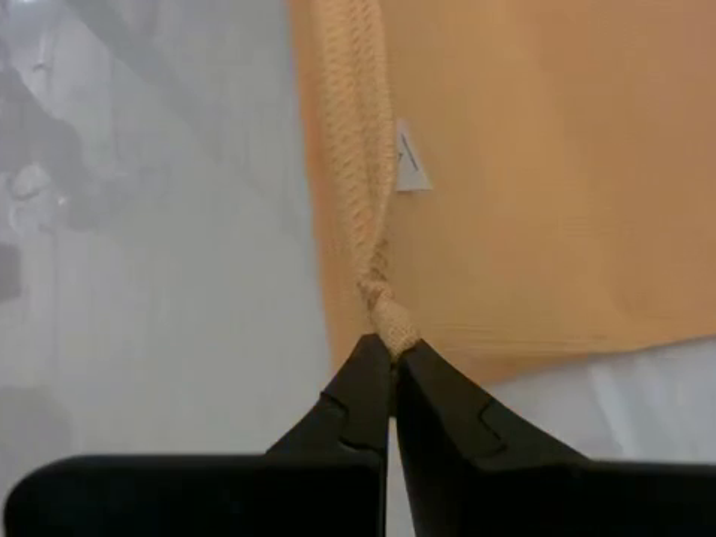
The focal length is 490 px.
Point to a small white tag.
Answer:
(409, 157)

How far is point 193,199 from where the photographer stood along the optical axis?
317 mm

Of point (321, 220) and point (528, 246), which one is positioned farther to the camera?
point (321, 220)

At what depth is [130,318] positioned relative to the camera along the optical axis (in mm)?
302

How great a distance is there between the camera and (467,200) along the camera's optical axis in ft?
0.801

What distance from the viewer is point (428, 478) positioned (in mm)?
77

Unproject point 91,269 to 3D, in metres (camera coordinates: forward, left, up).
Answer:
(0.323, 0.180, -0.001)

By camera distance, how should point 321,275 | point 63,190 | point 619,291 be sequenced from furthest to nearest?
1. point 63,190
2. point 321,275
3. point 619,291

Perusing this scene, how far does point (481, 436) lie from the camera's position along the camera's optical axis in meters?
0.063

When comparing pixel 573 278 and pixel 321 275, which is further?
pixel 321 275

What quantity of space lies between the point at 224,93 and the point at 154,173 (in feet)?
0.244

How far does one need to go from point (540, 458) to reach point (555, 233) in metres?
0.192

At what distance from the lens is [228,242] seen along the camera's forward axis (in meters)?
0.299

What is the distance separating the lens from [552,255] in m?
0.229

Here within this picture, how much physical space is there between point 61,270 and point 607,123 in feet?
1.138

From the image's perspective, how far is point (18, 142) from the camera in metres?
0.386

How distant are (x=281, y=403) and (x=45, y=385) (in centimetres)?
16.5

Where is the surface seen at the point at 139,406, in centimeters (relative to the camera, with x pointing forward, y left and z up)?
(28.2, 12.9, -8.1)
